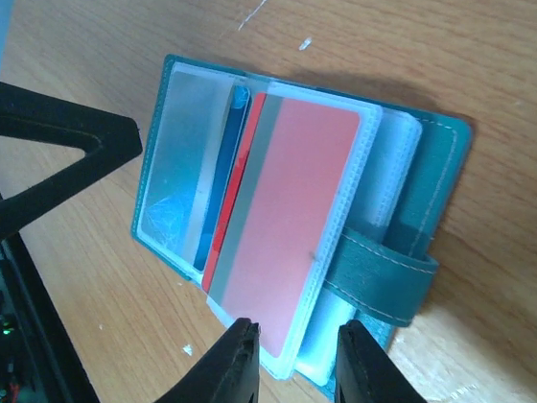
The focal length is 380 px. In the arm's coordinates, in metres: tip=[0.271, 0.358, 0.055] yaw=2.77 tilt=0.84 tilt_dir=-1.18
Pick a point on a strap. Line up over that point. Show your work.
Strap: pixel (380, 280)
Spot straight below the gripper: (351, 317)
Offset right in the image ≈ 0.009 m
Offset up in the image ≈ 0.012 m
Image right, in the arm's axes = (cos(yaw), sin(yaw)) = (cos(2.77), sin(2.77)) = (-0.932, 0.363)
Image up, in the arm's axes = (-sin(yaw), cos(yaw)) = (-0.363, -0.932)
Move = offset right × image right + offset up × image up = 0.009 × (-0.932, 0.363) + 0.012 × (-0.363, -0.932) = (-0.013, -0.008) m
Goal = tip + move = (0.271, 0.358) + (-0.013, -0.008) = (0.258, 0.350) m
Length of the move = √((-0.013)² + (-0.008)²) = 0.015 m
Lined up to begin with (within 0.02 m)? 0.015 < 0.02, so yes
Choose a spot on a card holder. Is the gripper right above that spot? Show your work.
Card holder: pixel (282, 199)
Spot straight below the gripper: (351, 317)
Offset right in the image ≈ -0.026 m
Offset up in the image ≈ 0.038 m
Image right, in the arm's axes = (cos(yaw), sin(yaw)) = (cos(2.77), sin(2.77)) = (-0.932, 0.363)
Image up, in the arm's axes = (-sin(yaw), cos(yaw)) = (-0.363, -0.932)
Move = offset right × image right + offset up × image up = -0.026 × (-0.932, 0.363) + 0.038 × (-0.363, -0.932) = (0.010, -0.045) m
Goal = tip + move = (0.271, 0.358) + (0.010, -0.045) = (0.281, 0.313) m
Length of the move = √(0.010² + (-0.045)²) = 0.046 m
Lined up (within 0.02 m)? 0.046 ≥ 0.02, so no
